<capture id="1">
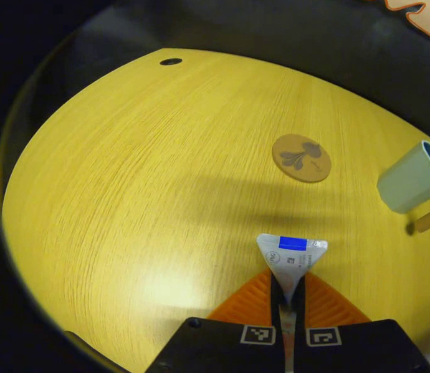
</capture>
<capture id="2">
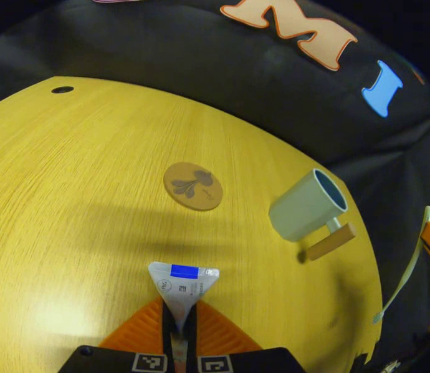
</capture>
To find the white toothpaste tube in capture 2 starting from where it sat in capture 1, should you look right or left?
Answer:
left
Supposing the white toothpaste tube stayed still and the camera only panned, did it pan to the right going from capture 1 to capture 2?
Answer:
yes
